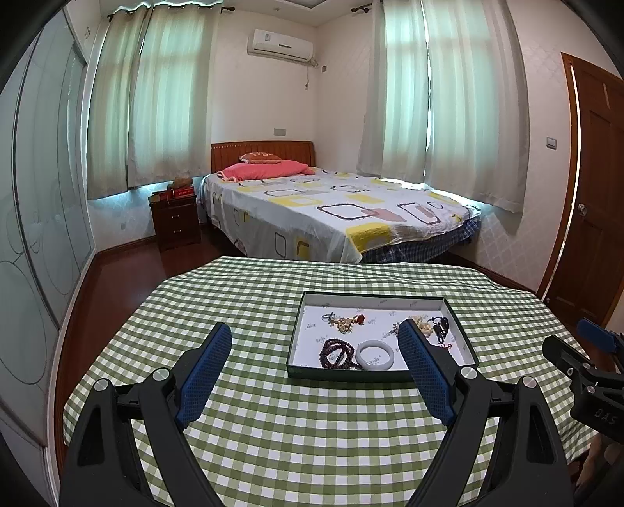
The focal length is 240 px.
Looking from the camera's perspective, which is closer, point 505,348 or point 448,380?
point 448,380

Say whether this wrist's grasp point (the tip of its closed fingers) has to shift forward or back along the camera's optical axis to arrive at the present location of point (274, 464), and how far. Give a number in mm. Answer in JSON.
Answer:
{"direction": "forward", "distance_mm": 87}

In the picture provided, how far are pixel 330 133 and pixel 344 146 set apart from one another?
1.004 feet

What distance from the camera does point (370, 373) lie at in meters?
0.33

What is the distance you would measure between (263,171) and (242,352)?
206.0 centimetres

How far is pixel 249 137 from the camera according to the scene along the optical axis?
8.035 ft

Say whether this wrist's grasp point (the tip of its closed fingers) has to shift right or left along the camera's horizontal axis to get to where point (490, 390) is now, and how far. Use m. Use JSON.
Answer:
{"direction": "right", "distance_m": 0.062}

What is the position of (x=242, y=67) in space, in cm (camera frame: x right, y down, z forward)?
(-84.3, -225.1, 200.8)

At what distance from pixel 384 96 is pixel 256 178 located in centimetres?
145.3

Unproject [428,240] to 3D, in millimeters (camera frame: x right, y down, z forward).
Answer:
(581, -102, 1126)

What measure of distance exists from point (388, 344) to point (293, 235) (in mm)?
684

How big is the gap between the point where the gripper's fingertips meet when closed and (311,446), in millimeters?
239

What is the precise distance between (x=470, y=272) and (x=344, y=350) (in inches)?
23.86

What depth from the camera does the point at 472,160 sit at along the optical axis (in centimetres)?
141.1

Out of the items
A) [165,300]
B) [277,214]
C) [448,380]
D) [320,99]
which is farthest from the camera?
[320,99]

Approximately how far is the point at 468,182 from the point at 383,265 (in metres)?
1.36

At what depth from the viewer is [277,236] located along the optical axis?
111.5 centimetres

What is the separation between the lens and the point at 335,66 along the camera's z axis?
7.330ft

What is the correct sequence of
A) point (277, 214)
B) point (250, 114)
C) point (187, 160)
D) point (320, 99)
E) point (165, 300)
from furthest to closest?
point (320, 99), point (250, 114), point (187, 160), point (277, 214), point (165, 300)

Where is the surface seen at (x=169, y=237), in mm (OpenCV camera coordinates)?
(-1371, -221, 1945)

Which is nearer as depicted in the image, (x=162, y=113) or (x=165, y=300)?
(x=165, y=300)

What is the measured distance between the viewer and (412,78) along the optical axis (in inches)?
60.13

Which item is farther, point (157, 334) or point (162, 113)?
point (162, 113)

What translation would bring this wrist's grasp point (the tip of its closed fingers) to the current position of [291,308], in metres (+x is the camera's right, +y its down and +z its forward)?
(-0.051, 0.071, 0.392)

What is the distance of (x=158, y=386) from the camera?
62 mm

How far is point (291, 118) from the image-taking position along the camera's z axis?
266.8 centimetres

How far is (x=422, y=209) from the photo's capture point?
127.9cm
